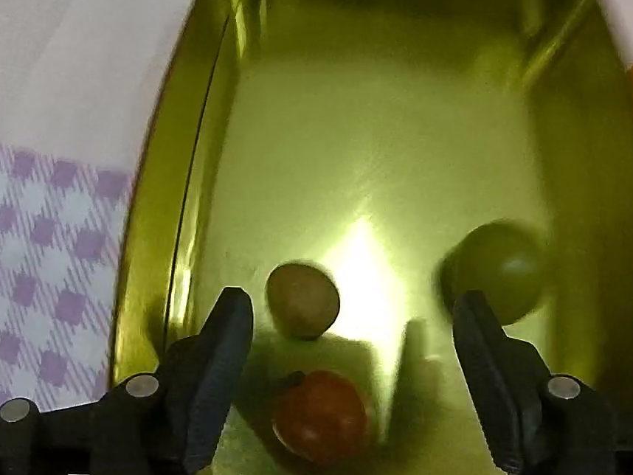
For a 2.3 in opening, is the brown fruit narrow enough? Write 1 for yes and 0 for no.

1

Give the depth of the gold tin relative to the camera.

I'd say 6.9 in.

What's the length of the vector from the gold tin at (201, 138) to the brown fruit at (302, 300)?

About 3.1 in apart.

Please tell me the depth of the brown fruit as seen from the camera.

Looks like 5.6 in.

